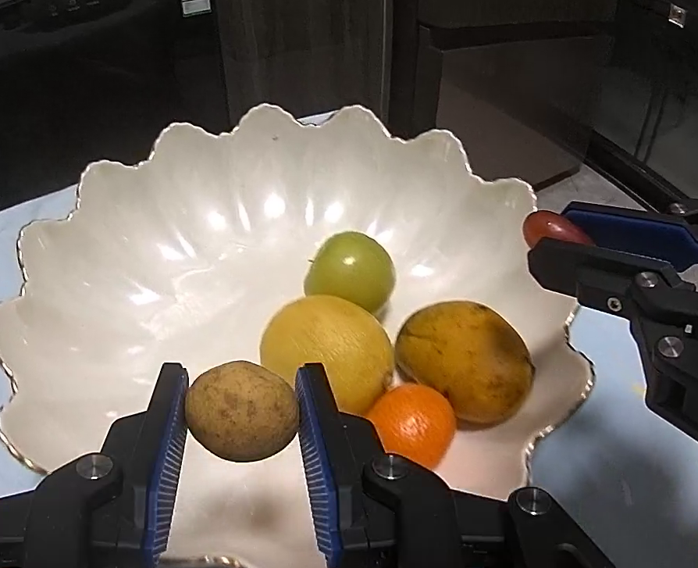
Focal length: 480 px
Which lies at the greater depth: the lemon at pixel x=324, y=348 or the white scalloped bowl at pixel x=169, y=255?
the white scalloped bowl
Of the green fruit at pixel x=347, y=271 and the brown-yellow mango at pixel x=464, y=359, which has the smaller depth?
the brown-yellow mango
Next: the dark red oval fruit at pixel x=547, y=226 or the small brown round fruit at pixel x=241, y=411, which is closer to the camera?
the small brown round fruit
